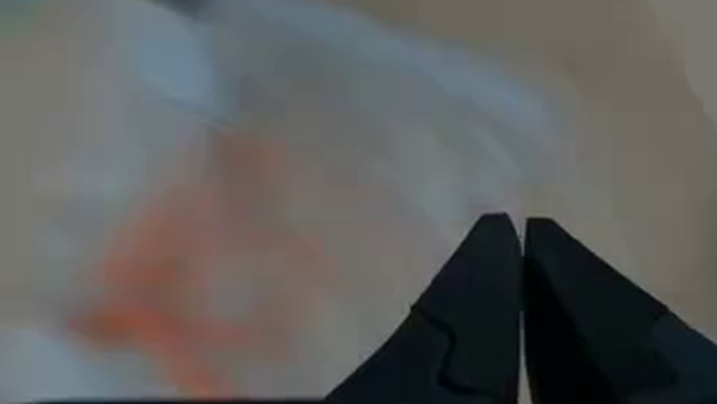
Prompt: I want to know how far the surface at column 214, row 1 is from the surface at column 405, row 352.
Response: I'd say 22.3 cm.

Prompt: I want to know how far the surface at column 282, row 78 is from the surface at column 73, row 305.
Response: I'd say 9.8 cm.

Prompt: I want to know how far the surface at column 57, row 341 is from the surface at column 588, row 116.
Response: I'd say 18.3 cm.

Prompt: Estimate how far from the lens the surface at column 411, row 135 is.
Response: The surface at column 411, row 135 sits about 24.5 cm away.

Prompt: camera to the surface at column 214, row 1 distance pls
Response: The surface at column 214, row 1 sits about 26.6 cm away.

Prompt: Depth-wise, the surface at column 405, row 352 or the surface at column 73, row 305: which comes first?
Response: I'd say the surface at column 405, row 352.

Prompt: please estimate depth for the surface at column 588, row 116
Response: 23.7 cm or so.

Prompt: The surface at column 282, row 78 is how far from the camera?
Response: It's about 25.6 cm away.

